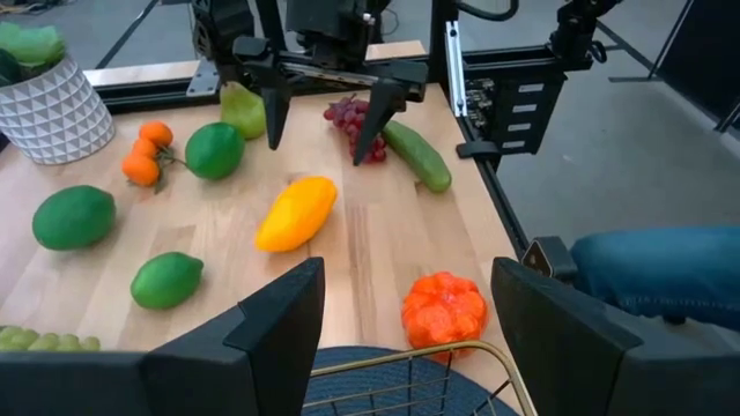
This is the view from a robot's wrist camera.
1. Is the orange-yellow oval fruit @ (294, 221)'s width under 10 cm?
Yes.
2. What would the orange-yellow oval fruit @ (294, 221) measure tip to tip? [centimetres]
10.0
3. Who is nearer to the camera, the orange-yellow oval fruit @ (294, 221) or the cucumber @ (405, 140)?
orange-yellow oval fruit
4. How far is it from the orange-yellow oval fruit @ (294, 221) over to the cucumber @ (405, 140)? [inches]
7.8
